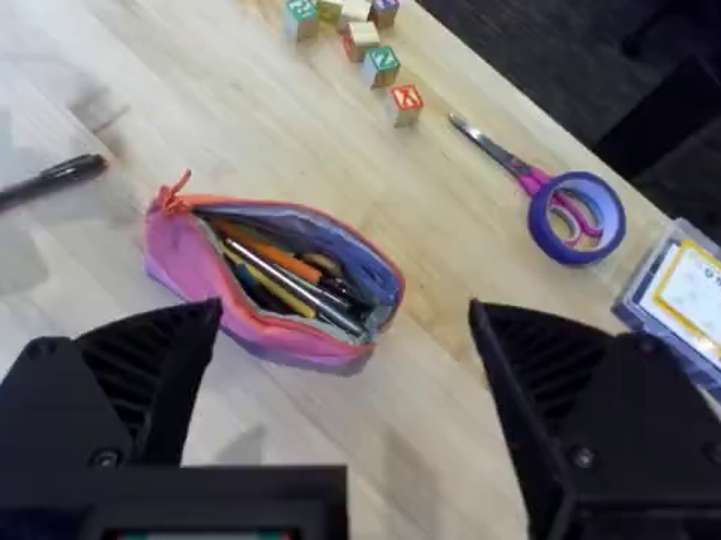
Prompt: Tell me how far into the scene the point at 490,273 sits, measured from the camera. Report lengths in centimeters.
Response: 56.3

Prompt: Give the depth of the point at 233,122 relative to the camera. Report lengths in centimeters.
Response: 55.8

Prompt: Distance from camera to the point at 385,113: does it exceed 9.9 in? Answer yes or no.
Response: Yes.

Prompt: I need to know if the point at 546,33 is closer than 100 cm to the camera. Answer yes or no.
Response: No.

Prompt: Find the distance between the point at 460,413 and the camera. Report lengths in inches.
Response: 19.9

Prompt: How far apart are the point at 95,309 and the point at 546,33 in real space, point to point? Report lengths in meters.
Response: 1.978

